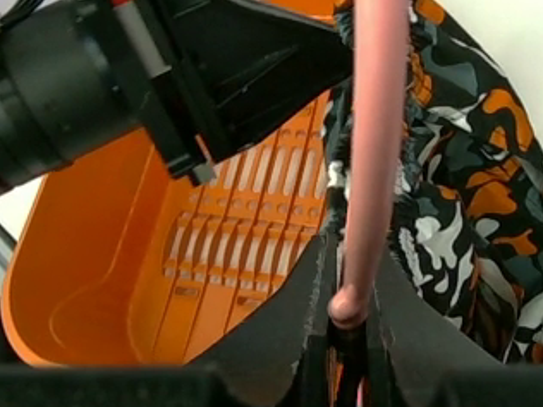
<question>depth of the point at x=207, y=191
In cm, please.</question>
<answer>66.9cm or so.</answer>
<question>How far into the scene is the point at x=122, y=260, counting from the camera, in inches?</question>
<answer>25.1in.</answer>
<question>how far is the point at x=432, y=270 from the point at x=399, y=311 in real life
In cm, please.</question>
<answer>Around 15.2cm.</answer>
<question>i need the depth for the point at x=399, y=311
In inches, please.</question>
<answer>3.9in.</answer>
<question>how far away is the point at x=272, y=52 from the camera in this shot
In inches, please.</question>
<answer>10.5in.</answer>
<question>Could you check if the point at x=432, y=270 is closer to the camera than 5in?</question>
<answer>No</answer>
